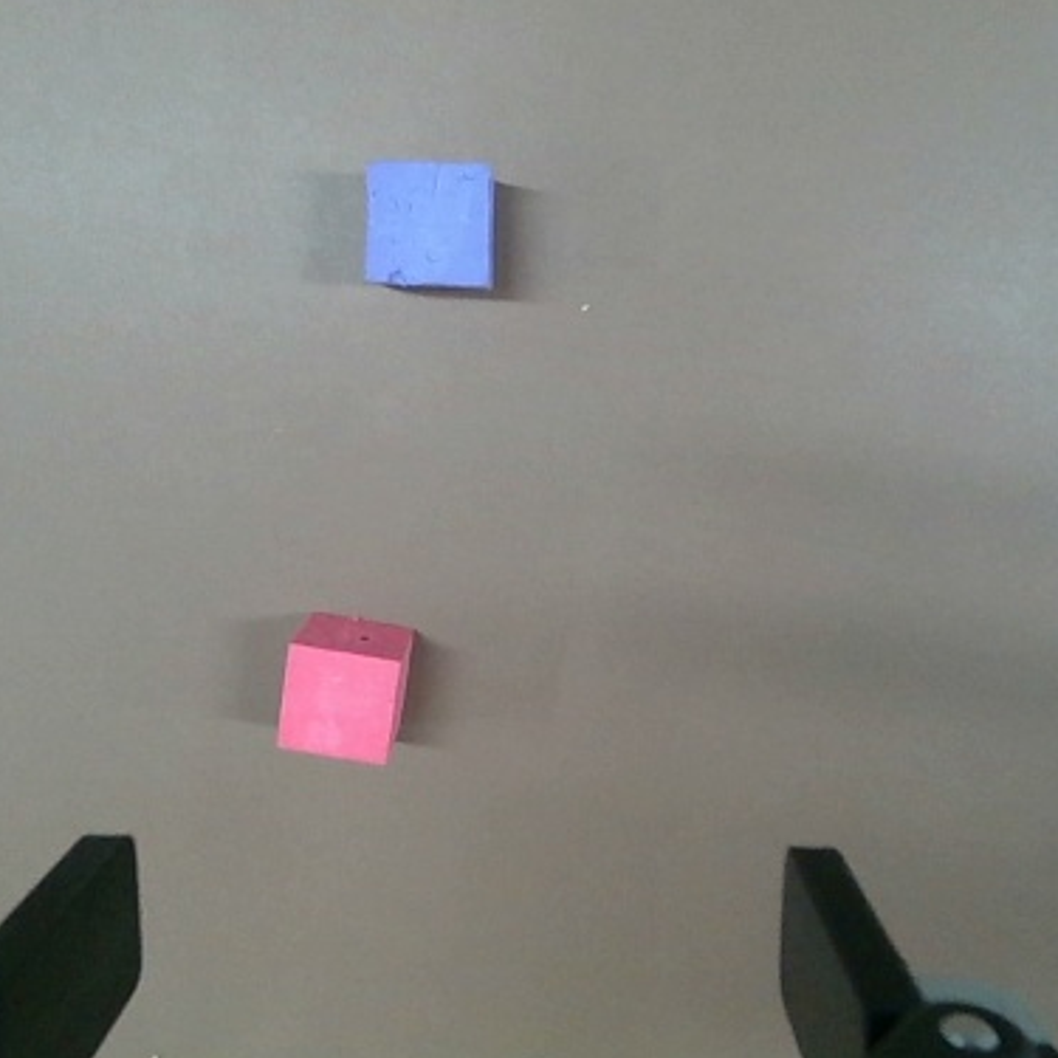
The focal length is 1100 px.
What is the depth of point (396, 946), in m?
0.663
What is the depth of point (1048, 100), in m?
0.580
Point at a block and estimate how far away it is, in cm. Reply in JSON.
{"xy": [348, 664], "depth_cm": 57.6}
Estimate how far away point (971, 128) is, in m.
0.582
